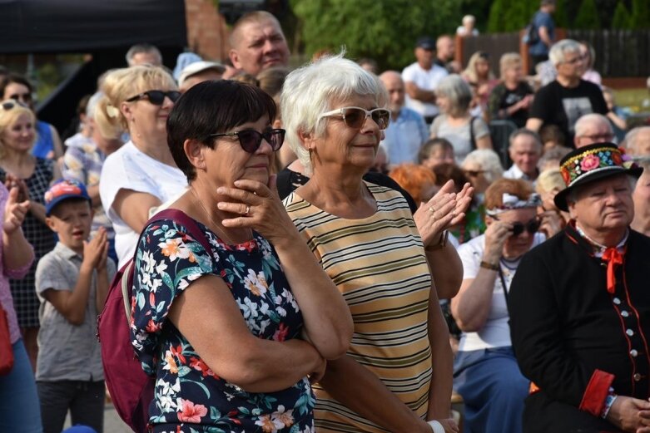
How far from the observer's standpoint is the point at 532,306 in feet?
27.1

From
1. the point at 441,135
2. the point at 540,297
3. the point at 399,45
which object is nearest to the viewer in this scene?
the point at 540,297

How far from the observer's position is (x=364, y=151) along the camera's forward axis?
626 centimetres

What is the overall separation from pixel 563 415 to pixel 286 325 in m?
3.25

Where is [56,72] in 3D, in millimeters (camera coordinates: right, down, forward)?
(-6377, -3416, 44901)

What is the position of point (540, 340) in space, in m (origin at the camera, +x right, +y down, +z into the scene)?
(0.93, 0.54, 8.21)

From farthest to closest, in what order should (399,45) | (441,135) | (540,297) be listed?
(399,45) > (441,135) > (540,297)

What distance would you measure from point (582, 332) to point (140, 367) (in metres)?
3.20

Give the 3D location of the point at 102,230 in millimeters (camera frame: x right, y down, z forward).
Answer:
(-1183, 75, 10080)

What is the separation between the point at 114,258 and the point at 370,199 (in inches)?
228

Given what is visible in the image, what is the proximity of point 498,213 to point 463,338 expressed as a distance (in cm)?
75

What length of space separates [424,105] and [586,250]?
1450 cm

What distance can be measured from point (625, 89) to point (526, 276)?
47886 millimetres

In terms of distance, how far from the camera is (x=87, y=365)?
10.3 meters

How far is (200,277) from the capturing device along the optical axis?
4.87 m

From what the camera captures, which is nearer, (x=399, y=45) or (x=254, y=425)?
(x=254, y=425)

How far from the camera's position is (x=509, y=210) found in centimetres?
1069

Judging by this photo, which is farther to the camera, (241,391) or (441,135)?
(441,135)

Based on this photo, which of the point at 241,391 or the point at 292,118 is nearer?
the point at 241,391

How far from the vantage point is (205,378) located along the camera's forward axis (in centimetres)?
501

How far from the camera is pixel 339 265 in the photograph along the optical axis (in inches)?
238

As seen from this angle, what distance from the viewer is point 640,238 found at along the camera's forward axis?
8.64 m

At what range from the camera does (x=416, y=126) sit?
57.8 ft
